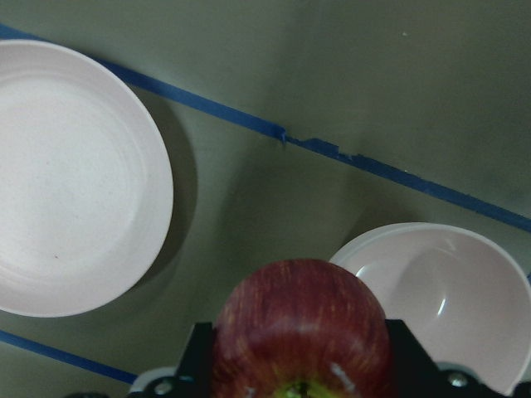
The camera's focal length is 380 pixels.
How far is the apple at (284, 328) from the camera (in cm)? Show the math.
Real size ≈ 6.5 cm
Edge pixels: (214, 328), (386, 328)
Size in the image = 386 − 214 = 172 px
Distance from the camera = focal length × real size / size in the image = 380 × 6.5 / 172 = 14.4 cm
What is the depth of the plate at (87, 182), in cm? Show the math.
Real size ≈ 18.2 cm
Edge pixels: (86, 56), (86, 310)
Size in the image = 310 − 56 = 254 px
Distance from the camera = focal length × real size / size in the image = 380 × 18.2 / 254 = 27.2 cm
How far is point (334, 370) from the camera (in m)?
0.131
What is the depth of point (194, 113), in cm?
28.8
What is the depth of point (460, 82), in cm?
28.3
